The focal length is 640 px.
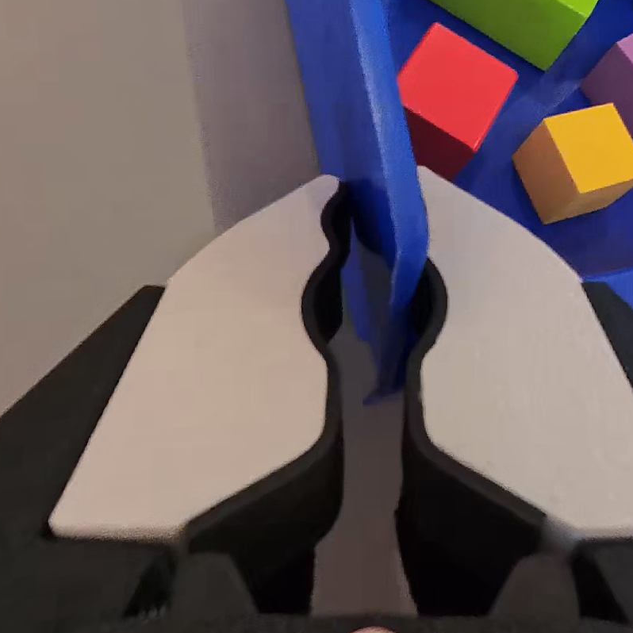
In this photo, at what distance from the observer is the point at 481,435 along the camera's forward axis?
0.240 ft

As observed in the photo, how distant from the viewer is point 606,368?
7.9cm

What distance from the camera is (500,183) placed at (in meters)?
0.19

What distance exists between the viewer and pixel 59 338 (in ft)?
0.69

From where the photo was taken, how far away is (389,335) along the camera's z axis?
0.11m

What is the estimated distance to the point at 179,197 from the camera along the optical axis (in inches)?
8.92

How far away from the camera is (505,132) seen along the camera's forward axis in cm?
19.8
